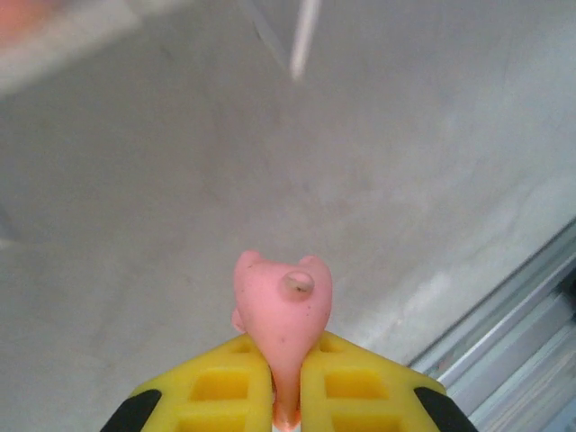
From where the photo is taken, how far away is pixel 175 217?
11.93 inches

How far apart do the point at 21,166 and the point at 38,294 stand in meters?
0.11

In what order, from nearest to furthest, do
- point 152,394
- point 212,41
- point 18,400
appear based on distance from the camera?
point 152,394 < point 18,400 < point 212,41

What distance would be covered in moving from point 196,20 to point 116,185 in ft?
0.56

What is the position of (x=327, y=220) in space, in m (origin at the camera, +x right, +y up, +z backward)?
(0.039, -0.003, -0.315)

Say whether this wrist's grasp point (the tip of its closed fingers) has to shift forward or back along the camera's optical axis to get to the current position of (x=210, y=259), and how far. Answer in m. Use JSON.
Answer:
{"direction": "forward", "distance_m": 0.208}

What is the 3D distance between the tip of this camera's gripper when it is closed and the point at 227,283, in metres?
0.21

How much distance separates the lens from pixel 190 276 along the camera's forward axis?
11.72 inches

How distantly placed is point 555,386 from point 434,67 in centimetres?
31.3

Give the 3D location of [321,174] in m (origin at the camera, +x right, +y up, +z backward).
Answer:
(0.035, 0.039, -0.321)

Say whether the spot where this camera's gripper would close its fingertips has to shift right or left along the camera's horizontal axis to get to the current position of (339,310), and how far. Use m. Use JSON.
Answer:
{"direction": "right", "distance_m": 0.048}

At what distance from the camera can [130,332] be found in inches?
11.31

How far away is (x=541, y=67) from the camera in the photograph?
0.36 m

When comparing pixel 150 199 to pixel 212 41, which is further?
pixel 212 41

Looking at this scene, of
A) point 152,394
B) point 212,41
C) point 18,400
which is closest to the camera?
point 152,394

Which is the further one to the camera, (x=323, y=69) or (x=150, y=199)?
(x=323, y=69)

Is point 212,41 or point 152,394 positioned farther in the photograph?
point 212,41

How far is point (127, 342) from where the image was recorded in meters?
0.29

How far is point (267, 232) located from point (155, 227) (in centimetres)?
9.6

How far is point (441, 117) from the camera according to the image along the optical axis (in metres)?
0.34

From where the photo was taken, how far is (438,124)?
0.34 m

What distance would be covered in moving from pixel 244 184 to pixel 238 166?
0.02 m

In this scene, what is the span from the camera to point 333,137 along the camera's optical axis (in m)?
0.33

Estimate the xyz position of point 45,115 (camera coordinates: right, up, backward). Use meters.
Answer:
(-0.206, 0.088, -0.304)

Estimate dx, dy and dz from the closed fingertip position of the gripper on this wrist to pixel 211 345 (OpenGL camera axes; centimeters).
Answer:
(-6.0, -7.1, -19.9)

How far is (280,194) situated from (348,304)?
113mm

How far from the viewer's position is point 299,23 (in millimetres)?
338
